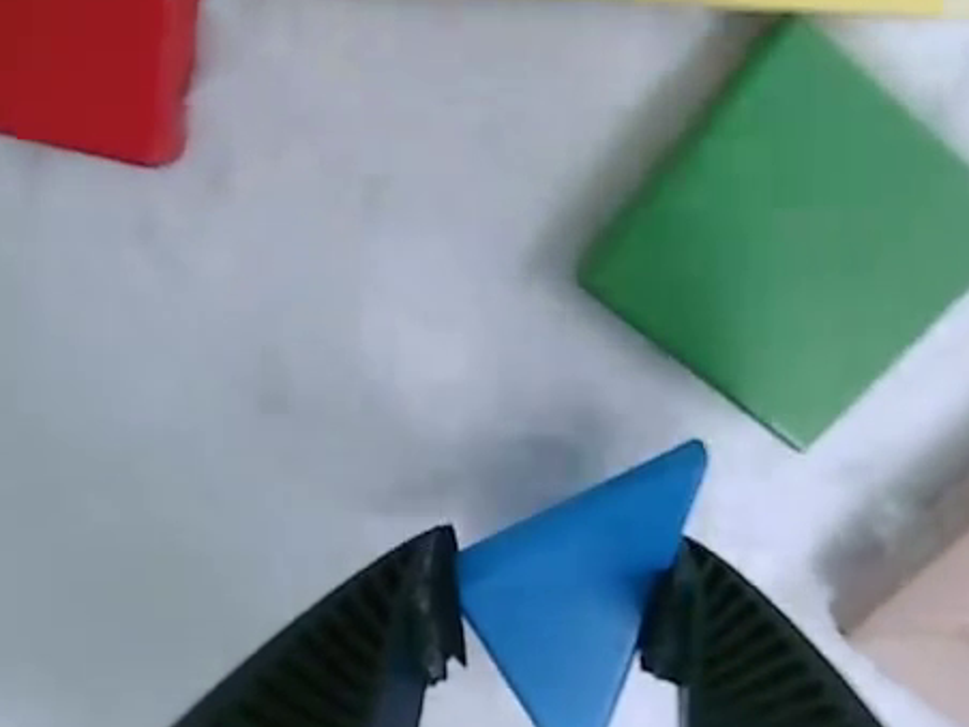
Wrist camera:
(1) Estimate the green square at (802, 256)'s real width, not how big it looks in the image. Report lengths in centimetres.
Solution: Around 3.7 cm.
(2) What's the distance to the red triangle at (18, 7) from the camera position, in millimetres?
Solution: Around 97 mm.
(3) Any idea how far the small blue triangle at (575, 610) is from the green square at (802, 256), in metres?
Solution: Around 0.050 m.
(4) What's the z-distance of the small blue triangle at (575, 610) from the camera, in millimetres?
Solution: Around 118 mm.
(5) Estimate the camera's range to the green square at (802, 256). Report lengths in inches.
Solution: Around 4.4 in.
